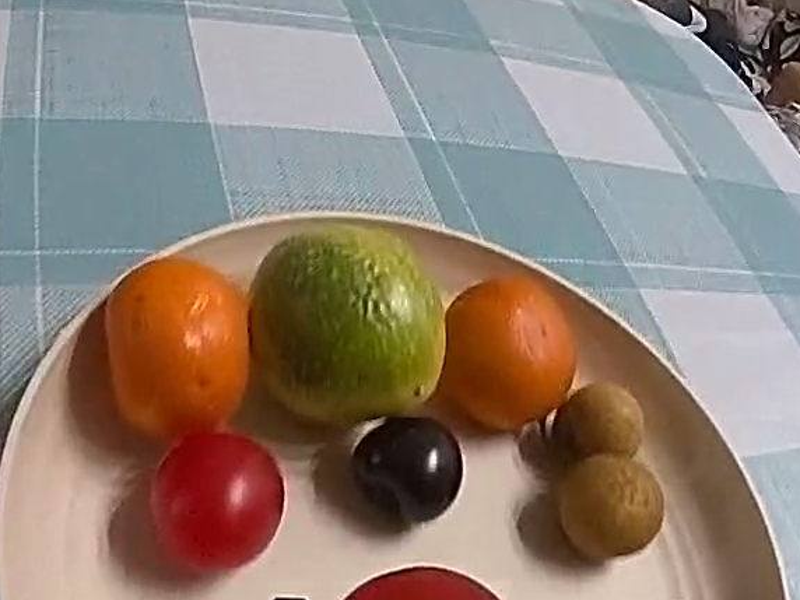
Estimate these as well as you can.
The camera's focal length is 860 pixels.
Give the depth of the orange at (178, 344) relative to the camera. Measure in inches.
7.7 in
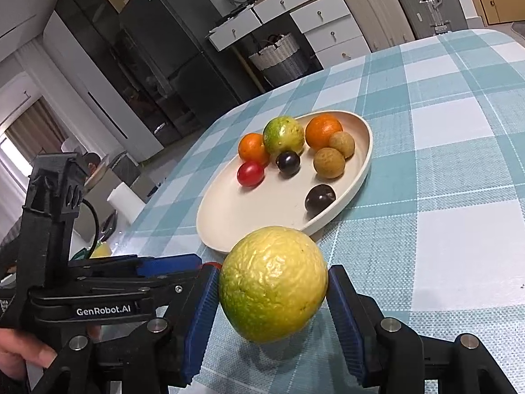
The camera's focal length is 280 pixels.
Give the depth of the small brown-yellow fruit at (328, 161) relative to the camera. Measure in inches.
9.5 in
